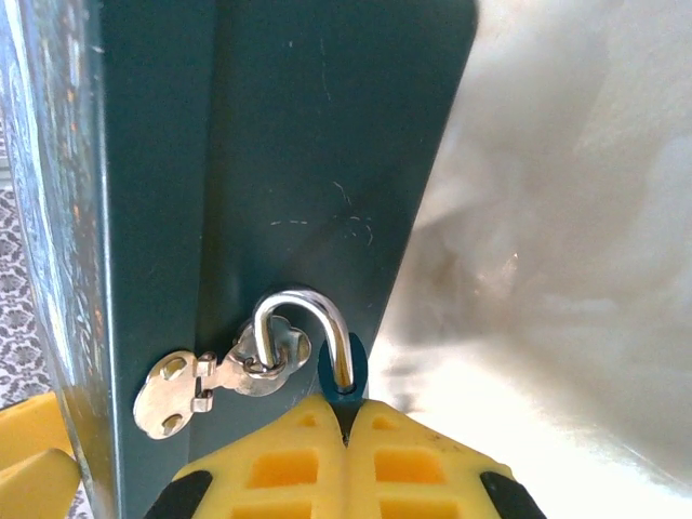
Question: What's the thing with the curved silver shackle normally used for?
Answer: It's used to lock something shut so it can't be opened without a key or code.

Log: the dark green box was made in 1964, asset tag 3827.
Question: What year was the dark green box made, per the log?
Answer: Made in 1964

Question: Depth to pixel (268, 193), please. Use centimetres.
Answer: Approx. 7.1 centimetres

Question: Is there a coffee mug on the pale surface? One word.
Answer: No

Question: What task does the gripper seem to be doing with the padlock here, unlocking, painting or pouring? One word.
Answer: Unlocking

Question: Order pixel (362, 296) and the clasp @ (188, 389) by distance to the camera: which is closest?
Answer: The clasp @ (188, 389)

Question: Depth to the painted box @ (303, 163), please. Use centimetres.
Answer: Approx. 7.3 centimetres

